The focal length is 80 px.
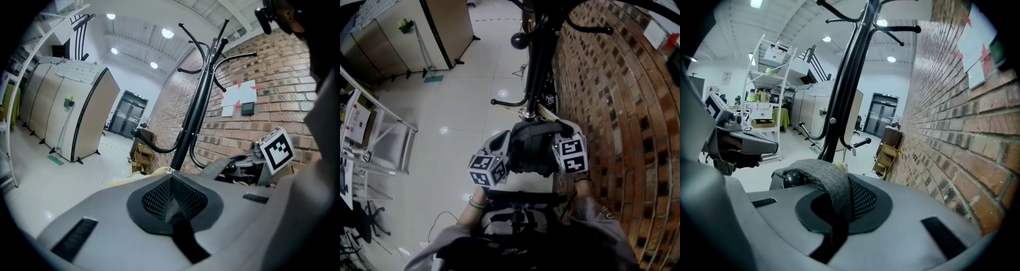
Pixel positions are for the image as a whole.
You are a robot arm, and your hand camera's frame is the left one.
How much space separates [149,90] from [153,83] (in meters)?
0.533

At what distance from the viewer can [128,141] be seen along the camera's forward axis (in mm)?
3604

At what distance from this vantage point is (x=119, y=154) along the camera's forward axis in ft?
6.811

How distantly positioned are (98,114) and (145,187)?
1.840m

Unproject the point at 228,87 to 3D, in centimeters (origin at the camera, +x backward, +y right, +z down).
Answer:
(-56.8, 52.0, -43.8)

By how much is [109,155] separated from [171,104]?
205.2 cm

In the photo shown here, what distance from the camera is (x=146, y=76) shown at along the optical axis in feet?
13.206

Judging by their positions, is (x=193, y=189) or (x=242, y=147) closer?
(x=193, y=189)

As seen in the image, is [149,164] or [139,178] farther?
[149,164]

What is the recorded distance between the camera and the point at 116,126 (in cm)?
379.7

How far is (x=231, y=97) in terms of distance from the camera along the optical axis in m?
0.522

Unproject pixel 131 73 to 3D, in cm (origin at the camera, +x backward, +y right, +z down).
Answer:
(-362.9, -224.6, -355.5)

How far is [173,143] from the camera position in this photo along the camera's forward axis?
1106 mm

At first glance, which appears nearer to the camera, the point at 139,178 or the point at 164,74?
the point at 139,178

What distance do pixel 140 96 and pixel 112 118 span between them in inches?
77.24

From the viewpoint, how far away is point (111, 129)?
3693mm

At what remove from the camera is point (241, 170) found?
0.138m
